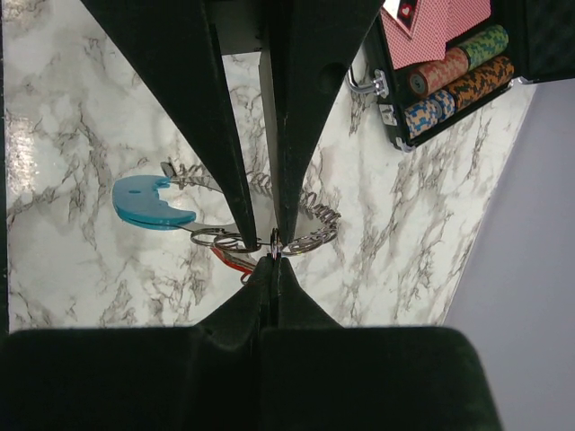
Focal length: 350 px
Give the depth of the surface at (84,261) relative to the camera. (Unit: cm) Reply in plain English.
The estimated depth of the surface at (84,261) from the camera is 40.0 centimetres.
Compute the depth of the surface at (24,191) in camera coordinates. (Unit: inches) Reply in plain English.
From the lens, the surface at (24,191) is about 13.9 inches away.
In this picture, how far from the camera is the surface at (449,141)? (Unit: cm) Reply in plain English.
The surface at (449,141) sits 54.8 centimetres from the camera.
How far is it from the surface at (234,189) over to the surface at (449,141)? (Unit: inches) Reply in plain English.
A straight line from the surface at (234,189) to the surface at (449,141) would be 20.5 inches long.
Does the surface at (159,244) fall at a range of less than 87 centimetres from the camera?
Yes.
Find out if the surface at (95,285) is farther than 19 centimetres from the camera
Yes.
